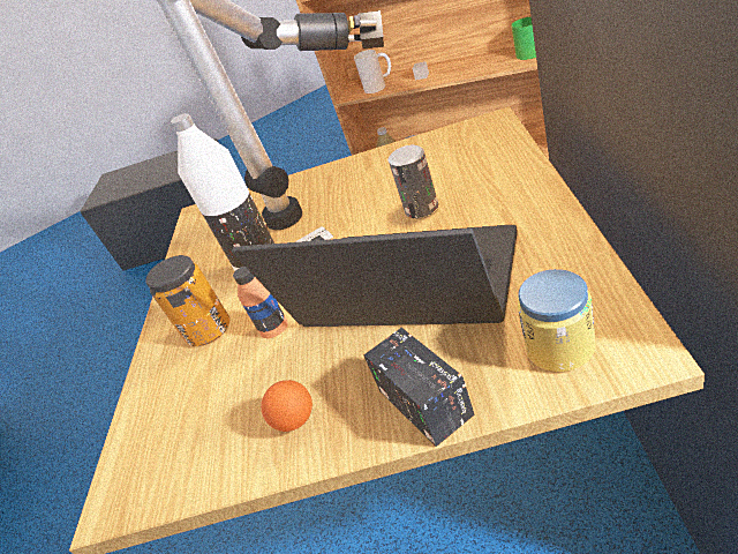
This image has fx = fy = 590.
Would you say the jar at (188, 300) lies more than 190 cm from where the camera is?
nope

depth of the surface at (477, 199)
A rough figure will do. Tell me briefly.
Somewhere near 108 cm.

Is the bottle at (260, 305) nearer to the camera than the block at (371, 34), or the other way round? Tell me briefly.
Closer: the bottle

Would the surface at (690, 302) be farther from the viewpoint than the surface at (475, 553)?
nope

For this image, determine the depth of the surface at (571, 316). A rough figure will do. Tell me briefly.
67 cm.

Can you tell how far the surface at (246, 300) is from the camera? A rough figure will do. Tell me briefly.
Around 91 cm.

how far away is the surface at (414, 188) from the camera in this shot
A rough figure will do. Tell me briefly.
It's about 105 cm away.

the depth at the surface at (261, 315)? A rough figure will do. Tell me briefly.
About 93 cm from the camera.

